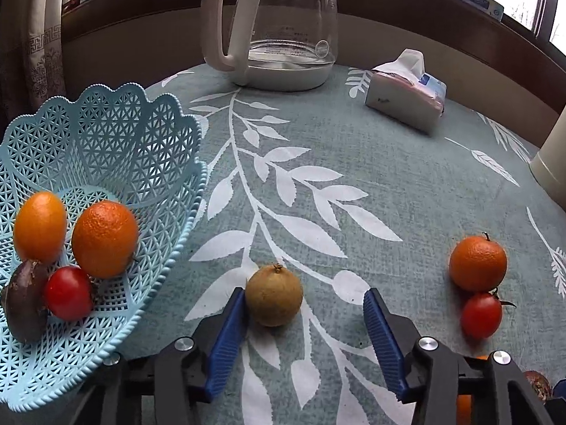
Going by the photo, to move the small yellowish fruit at [272, 290] to where the light blue lattice basket at [115, 145] is, would you go right or left?
left
Looking at the picture, is the light blue lattice basket at [115, 145] down or up from the small yellowish fruit at [272, 290]? Just say which.
up
Is the small yellowish fruit at [272, 290] too broad to fit between fingers with a 1 centimetre opening? (yes/no)
Yes.
